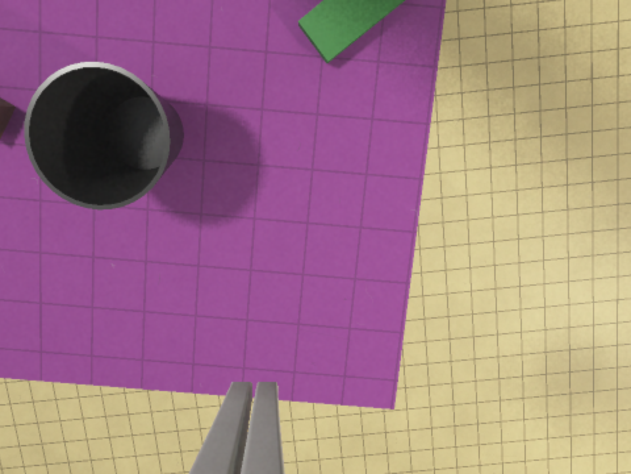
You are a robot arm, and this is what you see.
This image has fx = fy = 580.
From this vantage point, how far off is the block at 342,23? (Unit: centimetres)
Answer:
44.3 cm
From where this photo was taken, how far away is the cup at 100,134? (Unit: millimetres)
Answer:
458 mm
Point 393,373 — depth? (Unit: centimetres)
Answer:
52.2 cm
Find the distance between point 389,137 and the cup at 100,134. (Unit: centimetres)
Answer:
23.3 cm
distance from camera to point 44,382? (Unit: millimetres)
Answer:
516 mm
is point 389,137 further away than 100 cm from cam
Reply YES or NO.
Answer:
NO
